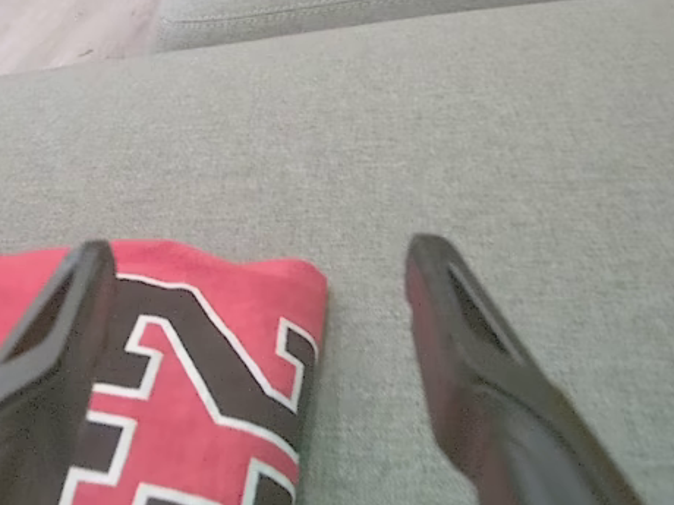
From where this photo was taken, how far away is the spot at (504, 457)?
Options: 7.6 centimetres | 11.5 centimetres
7.6 centimetres
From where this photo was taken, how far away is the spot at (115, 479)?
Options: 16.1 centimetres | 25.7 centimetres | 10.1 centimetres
16.1 centimetres
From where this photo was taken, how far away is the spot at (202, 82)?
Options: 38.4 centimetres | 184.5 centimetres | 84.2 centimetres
38.4 centimetres
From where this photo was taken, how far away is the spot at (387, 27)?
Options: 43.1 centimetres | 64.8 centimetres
43.1 centimetres
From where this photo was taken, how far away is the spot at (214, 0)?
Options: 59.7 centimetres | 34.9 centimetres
59.7 centimetres
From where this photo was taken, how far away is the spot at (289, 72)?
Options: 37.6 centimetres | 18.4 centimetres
37.6 centimetres
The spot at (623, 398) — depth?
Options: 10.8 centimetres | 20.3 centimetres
20.3 centimetres
